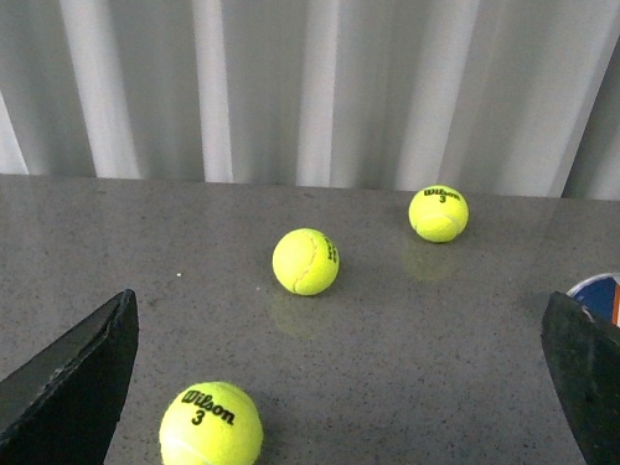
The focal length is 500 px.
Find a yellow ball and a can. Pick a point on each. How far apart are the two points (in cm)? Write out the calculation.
Yellow ball: pixel (210, 430), depth ≈ 31.1 cm
Can: pixel (615, 296), depth ≈ 34.2 cm
Difference in the image plane ≈ 28.8 cm
Depth difference = 34.2 − 31.1 = 3.1 cm
Total distance = √(difference in the image plane² + depth difference²) = √(28.8² + 3.1²) = 29.0 cm
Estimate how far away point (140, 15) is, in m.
0.607
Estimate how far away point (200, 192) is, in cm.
68.5
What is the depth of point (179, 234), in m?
0.595
